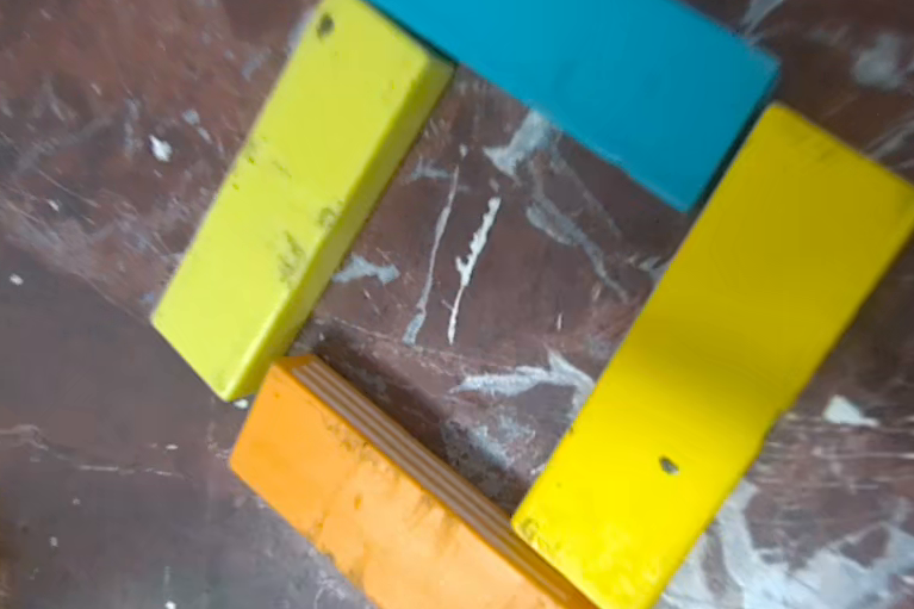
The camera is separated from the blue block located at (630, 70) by 14.8 cm.
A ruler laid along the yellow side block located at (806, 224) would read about 9.0 cm.
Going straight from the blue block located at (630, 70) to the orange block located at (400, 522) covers 9.9 cm.
